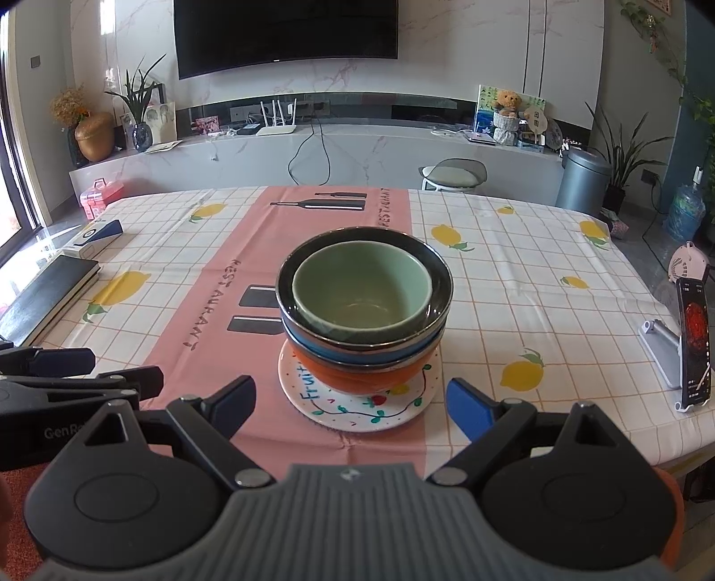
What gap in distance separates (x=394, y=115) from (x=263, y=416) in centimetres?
174.6

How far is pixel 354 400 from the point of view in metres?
0.28

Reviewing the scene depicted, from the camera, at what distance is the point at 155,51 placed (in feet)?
4.30

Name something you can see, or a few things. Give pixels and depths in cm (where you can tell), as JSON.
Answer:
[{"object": "orange bowl", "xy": [358, 380], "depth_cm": 22.4}, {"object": "dark bowl", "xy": [367, 237], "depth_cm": 27.5}, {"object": "pale green bowl", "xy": [362, 291], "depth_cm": 27.1}, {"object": "blue bowl", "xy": [322, 347], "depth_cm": 21.1}, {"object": "phone", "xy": [694, 344]}, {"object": "white plate", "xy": [358, 411], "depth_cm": 26.4}]

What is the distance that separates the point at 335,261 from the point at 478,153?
4.861ft

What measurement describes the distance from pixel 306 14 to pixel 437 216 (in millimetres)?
1428

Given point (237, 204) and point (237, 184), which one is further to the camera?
point (237, 184)

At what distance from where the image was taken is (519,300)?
39.1 centimetres

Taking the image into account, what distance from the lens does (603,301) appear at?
1.267 ft

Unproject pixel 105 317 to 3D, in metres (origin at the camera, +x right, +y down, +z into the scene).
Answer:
(-0.334, 0.022, 0.366)

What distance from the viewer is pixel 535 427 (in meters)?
0.08

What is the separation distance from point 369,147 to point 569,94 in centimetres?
121.7

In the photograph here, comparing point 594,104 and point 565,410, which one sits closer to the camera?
point 565,410

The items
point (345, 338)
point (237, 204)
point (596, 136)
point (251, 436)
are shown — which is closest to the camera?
point (345, 338)

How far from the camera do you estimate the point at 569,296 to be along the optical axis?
39.6cm

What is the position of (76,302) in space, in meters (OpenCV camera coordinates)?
(-0.428, 0.002, 0.390)

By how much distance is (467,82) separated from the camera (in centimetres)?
139.7

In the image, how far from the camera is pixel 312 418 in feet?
0.83
